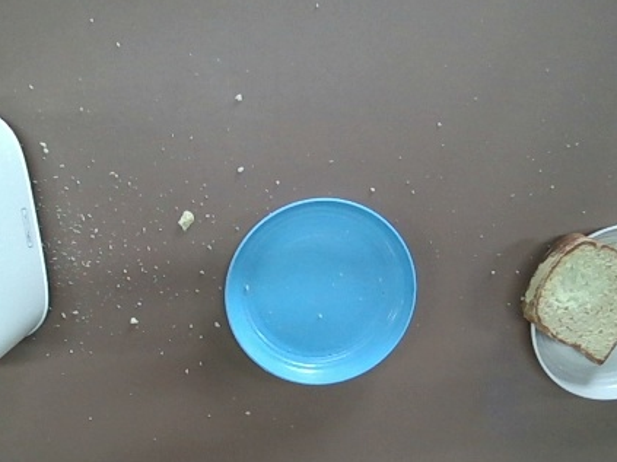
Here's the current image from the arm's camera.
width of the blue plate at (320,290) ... 20 centimetres
